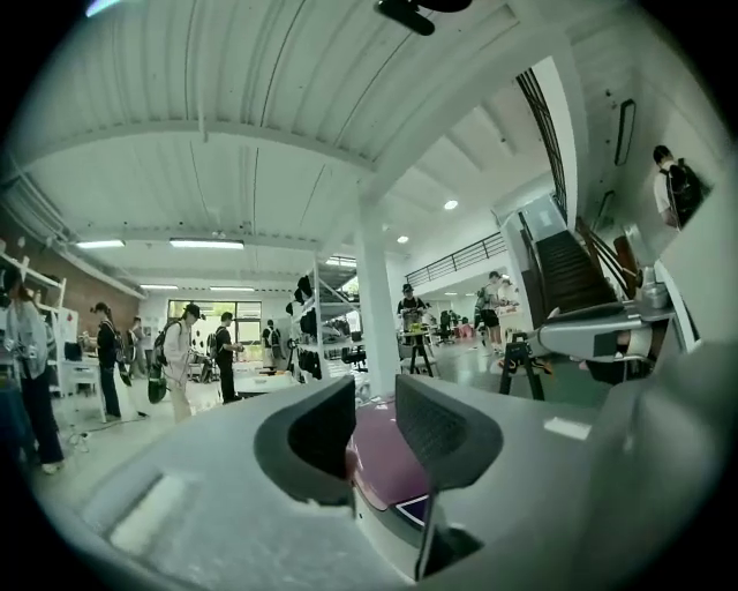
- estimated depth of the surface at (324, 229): 2.8 m
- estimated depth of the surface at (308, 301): 2.0 m
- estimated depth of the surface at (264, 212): 2.2 m
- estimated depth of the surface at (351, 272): 2.0 m
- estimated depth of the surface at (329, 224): 2.7 m
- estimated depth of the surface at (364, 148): 1.5 m
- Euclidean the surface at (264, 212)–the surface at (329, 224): 1.0 m
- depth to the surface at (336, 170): 1.7 m
